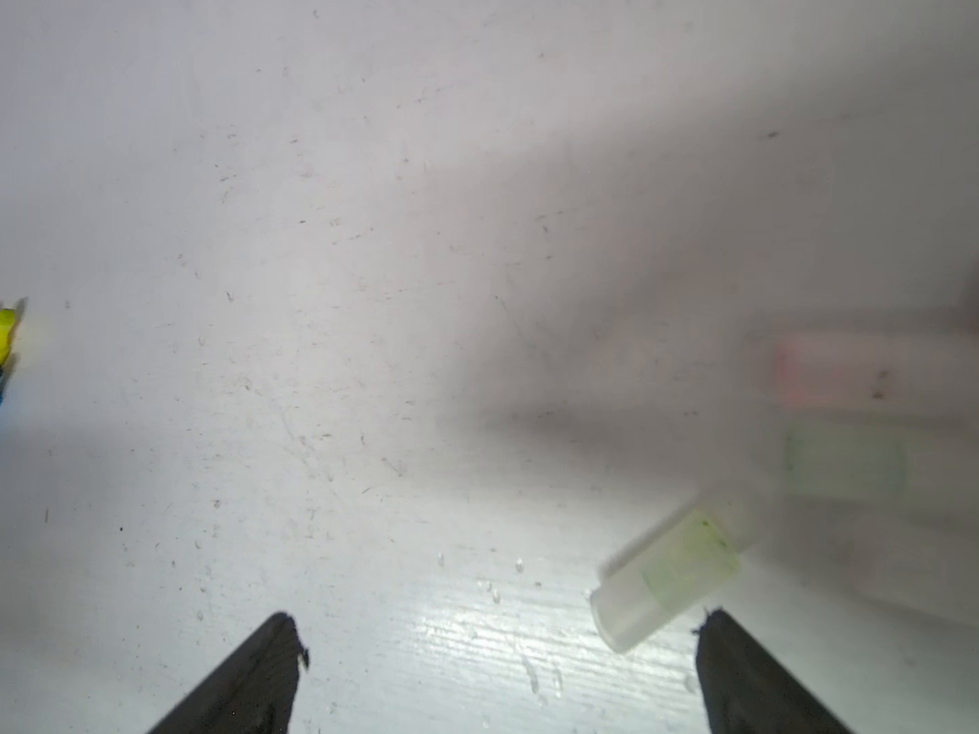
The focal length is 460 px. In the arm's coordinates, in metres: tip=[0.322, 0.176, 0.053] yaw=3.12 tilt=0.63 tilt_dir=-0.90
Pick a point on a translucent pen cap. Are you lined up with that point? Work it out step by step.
Translucent pen cap: at (664, 578)
Going straight down, the gripper lands at: (556, 559)
Gap right in the picture ≈ 0.029 m
Gap up in the picture ≈ 0.000 m
Picture right, in the arm's axes = (cos(yaw), sin(yaw)) = (cos(3.12), sin(3.12)) = (-1.000, 0.022)
Picture up, in the arm's axes = (-sin(yaw), cos(yaw)) = (-0.022, -1.000)
Move = gap right × picture right + gap up × picture up = 0.029 × (-1.000, 0.022) + 0.000 × (-0.022, -1.000) = (-0.029, 0.001) m
New position = tip + move = (0.322, 0.176) + (-0.029, 0.001) = (0.293, 0.177) m
Length of the move = √((-0.029)² + 0.001²) = 0.029 m
Lined up (within 0.02 m)? 0.029 ≥ 0.02, so no
